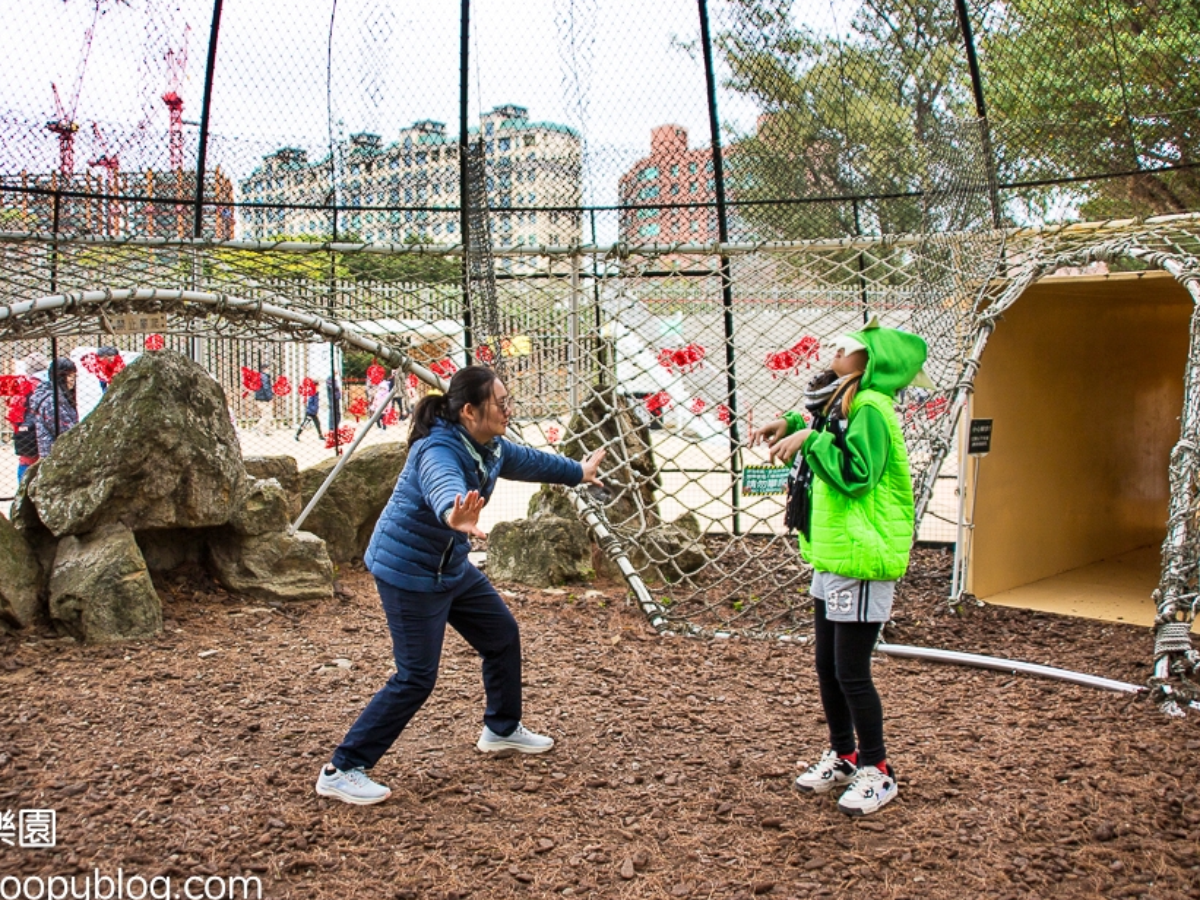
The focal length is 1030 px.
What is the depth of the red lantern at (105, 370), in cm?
641.0
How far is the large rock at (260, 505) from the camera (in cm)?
509.8
